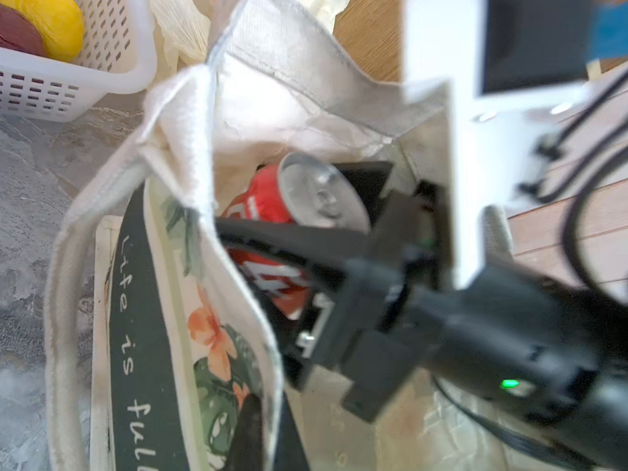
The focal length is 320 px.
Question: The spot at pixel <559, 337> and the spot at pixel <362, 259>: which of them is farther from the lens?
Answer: The spot at pixel <559, 337>.

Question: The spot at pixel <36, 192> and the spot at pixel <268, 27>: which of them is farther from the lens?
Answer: The spot at pixel <36, 192>.

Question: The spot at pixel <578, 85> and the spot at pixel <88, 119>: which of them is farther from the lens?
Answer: The spot at pixel <88, 119>.

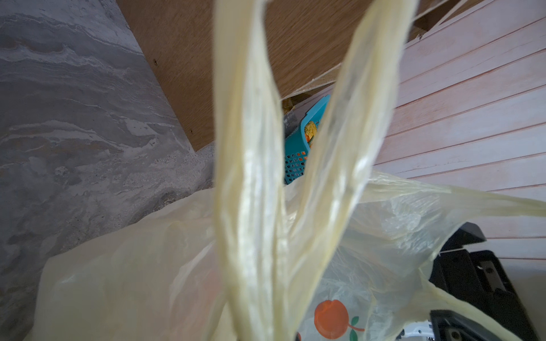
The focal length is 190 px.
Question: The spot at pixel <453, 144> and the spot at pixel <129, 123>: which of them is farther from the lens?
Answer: The spot at pixel <453, 144>.

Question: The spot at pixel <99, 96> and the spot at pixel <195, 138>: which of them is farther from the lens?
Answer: The spot at pixel <195, 138>.

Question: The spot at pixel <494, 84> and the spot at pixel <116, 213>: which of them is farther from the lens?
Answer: The spot at pixel <494, 84>.

